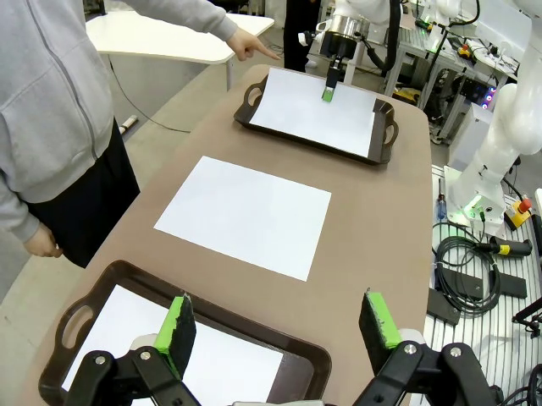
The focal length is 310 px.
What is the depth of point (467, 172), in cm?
75.7
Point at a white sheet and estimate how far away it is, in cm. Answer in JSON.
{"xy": [230, 370], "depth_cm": 40.2}
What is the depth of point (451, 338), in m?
0.57
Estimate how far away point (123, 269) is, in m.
0.47
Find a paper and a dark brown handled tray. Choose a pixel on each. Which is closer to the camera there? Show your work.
Paper: pixel (257, 217), depth ≈ 57.8 cm
Dark brown handled tray: pixel (303, 372), depth ≈ 40.6 cm
Depths: 40.6 < 57.8
Answer: dark brown handled tray
